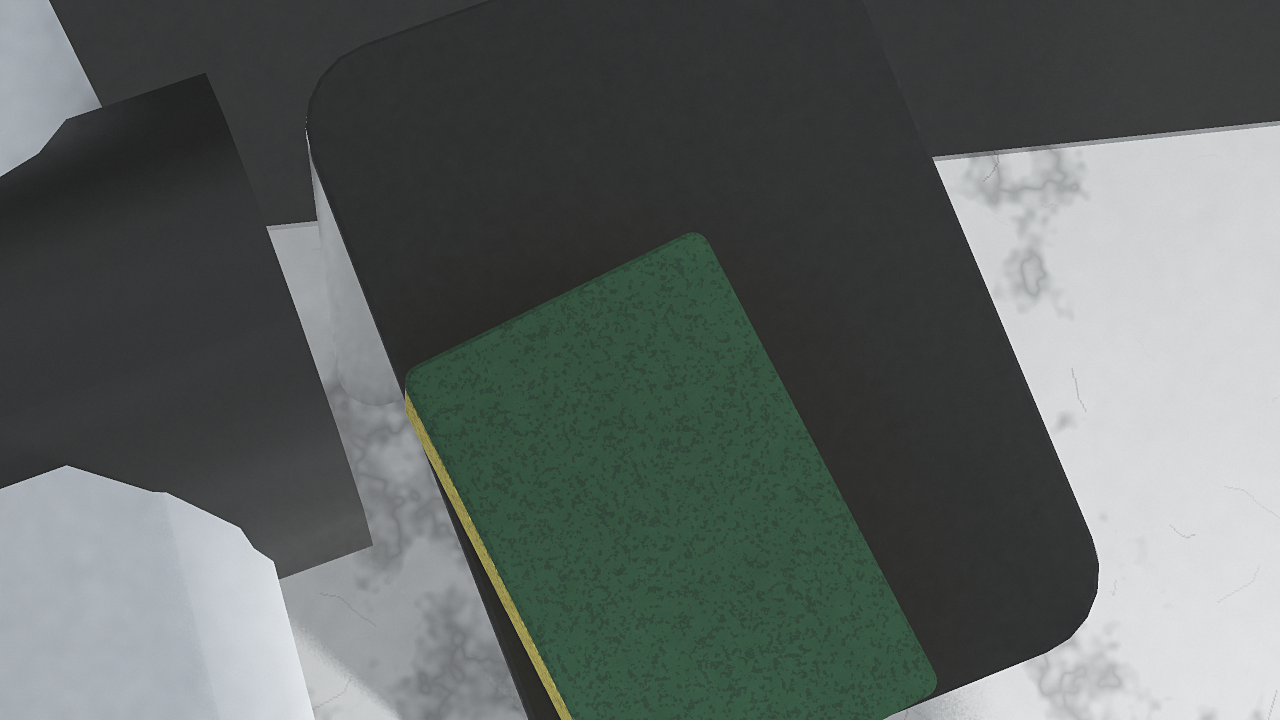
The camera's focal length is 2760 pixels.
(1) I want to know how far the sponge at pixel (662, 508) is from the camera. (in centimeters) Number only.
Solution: 52.7
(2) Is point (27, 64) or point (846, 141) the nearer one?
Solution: point (27, 64)
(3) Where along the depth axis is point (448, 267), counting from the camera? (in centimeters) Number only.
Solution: 56.6
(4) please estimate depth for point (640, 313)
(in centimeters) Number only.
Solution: 53.4
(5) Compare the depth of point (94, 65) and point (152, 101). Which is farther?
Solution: point (94, 65)
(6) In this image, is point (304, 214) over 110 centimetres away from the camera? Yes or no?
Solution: yes
